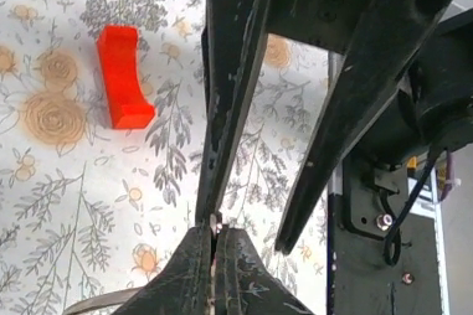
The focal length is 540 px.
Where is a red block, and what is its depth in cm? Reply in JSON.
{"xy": [132, 112], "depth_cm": 38.2}
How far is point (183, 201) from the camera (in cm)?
39.9
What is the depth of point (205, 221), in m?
0.151
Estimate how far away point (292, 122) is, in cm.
48.0
